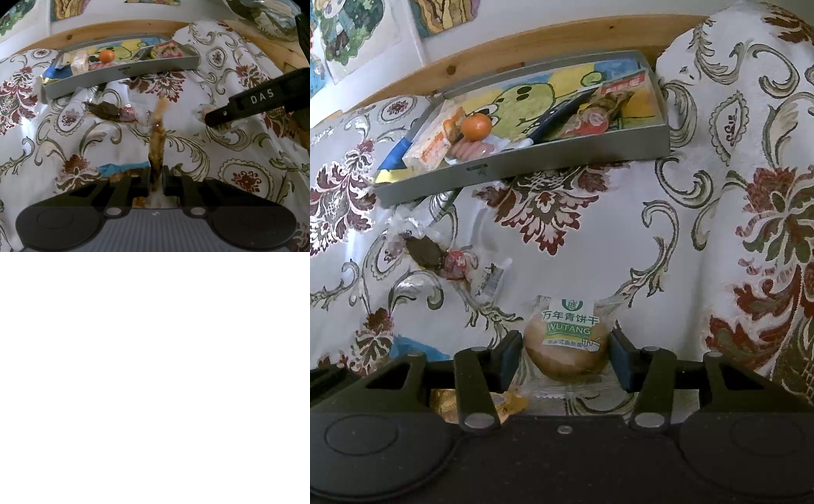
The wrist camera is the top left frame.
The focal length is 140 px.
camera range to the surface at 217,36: 12.1 inches
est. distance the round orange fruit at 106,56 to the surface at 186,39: 9.8 inches
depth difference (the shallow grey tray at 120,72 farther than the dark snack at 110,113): 1.8 inches
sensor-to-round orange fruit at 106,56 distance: 10.7 inches
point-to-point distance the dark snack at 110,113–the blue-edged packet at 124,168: 3.5 inches
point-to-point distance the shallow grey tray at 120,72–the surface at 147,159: 6.9 inches
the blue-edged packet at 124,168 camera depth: 6.7 inches
